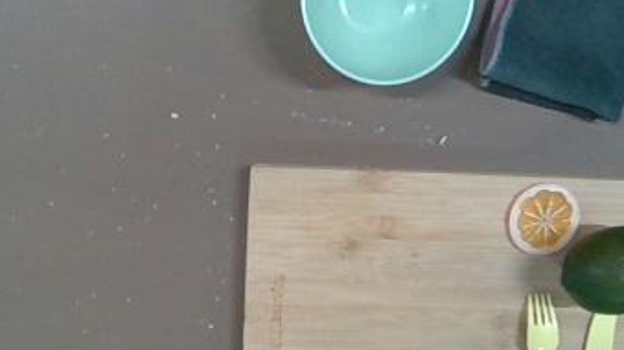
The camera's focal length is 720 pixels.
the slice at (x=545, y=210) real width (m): 0.055
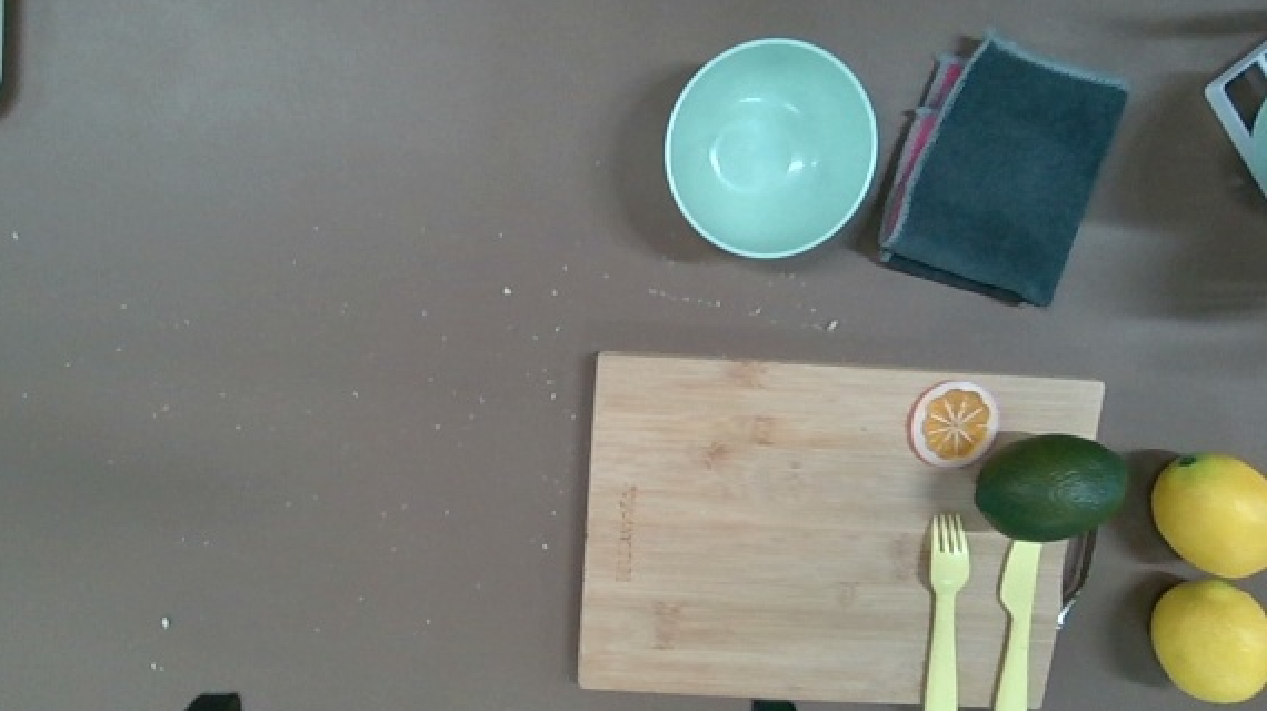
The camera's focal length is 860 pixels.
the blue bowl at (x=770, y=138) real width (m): 0.118
